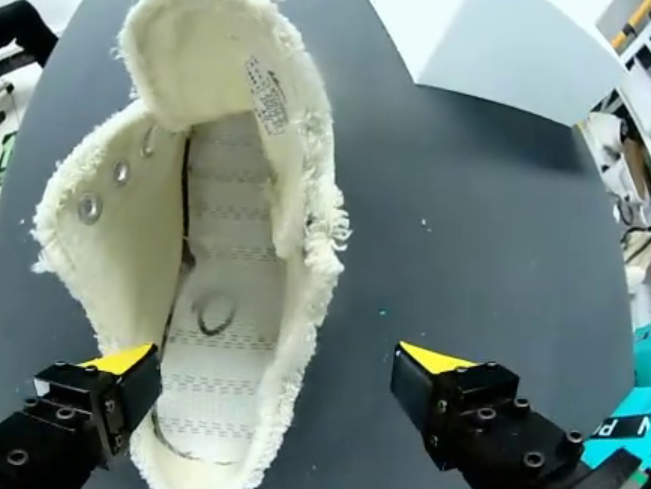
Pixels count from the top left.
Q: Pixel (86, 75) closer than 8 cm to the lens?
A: No.
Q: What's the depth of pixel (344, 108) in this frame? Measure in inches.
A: 9.0
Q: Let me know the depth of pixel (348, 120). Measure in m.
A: 0.225
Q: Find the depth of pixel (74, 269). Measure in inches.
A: 3.0
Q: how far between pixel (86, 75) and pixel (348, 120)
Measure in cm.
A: 23.2
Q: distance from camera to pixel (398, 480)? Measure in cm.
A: 15.8
